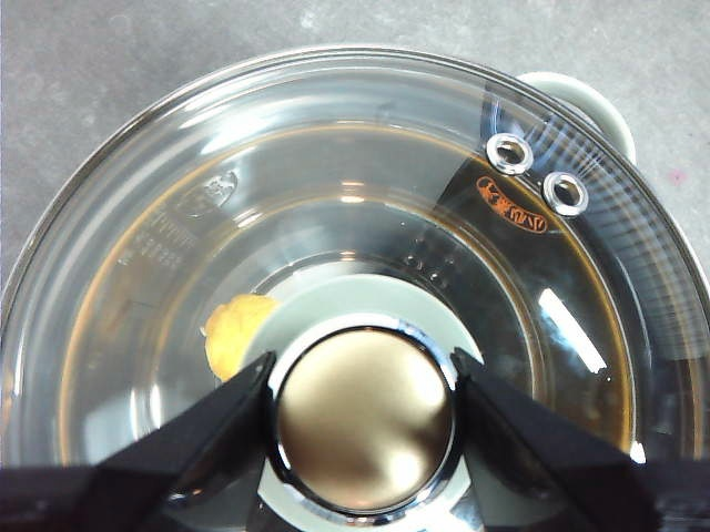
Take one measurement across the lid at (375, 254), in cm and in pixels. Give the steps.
True size ≈ 21.8 cm
Opposite edges: (22, 257), (689, 252)
Apparent size = √((689 - 22)² + (257 - 252)²) = 667 px
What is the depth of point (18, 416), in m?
0.165
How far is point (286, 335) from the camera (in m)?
0.121
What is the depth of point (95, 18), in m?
0.335
